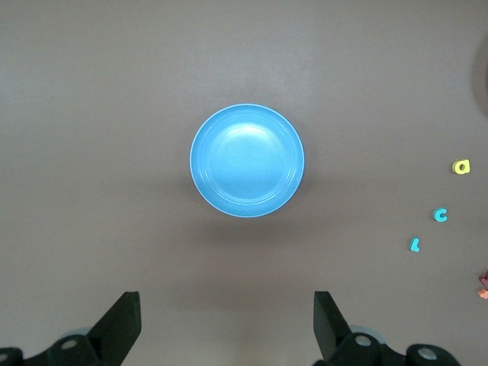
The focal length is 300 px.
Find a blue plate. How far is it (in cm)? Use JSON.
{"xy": [246, 154], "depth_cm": 52.6}
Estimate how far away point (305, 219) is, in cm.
55.5
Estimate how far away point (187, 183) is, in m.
0.55
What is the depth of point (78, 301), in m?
0.60
